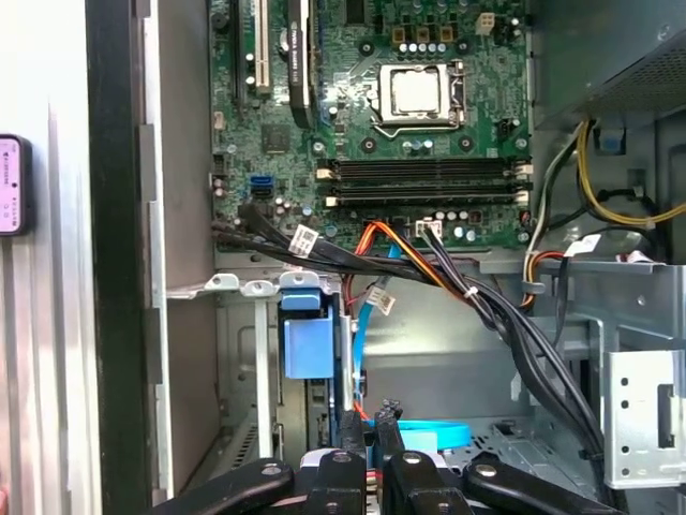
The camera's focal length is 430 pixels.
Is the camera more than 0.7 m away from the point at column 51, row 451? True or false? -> False
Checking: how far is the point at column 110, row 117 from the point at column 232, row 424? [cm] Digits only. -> 25.1
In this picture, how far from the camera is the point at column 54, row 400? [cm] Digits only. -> 34.5
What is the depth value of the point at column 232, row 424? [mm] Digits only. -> 336
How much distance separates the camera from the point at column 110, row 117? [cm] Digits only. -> 16.8
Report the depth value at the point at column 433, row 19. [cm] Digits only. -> 32.5
